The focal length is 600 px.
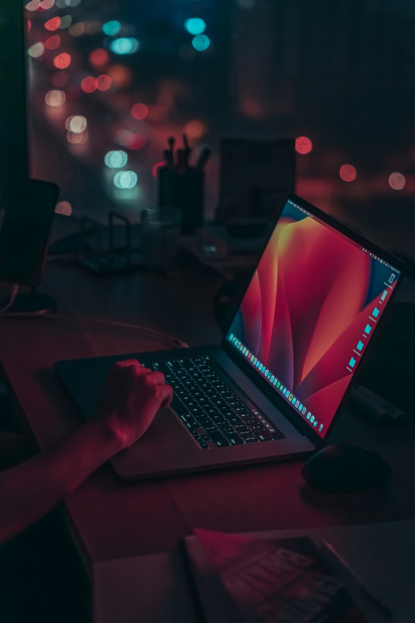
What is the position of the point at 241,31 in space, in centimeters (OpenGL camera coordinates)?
(12, 99, -212)

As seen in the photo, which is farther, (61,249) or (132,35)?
(132,35)

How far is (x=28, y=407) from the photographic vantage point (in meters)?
0.88

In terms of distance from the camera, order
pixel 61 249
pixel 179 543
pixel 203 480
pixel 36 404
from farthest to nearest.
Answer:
pixel 61 249, pixel 36 404, pixel 203 480, pixel 179 543

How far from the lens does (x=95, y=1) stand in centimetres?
205

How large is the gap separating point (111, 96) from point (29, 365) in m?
1.48

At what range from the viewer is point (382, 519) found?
2.22ft

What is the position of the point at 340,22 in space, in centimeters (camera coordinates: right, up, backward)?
(39, 85, -176)

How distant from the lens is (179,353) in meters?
1.05

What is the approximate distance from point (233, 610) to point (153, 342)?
0.66 meters

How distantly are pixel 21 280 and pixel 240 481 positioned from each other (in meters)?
0.74

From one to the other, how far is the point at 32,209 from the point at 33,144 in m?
0.79

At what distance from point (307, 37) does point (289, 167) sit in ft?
1.63

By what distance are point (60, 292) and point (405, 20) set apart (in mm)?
1085

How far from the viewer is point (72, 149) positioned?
214 cm

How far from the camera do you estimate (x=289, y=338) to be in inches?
35.3

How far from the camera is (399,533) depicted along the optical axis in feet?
2.13

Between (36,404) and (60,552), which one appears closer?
(36,404)

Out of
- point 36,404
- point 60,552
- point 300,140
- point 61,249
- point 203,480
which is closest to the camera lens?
point 203,480

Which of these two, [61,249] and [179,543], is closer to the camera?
[179,543]

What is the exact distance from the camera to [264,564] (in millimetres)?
572

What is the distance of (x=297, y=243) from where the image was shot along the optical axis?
3.14ft

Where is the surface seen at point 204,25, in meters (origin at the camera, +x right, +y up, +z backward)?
(-0.01, 1.02, -2.14)
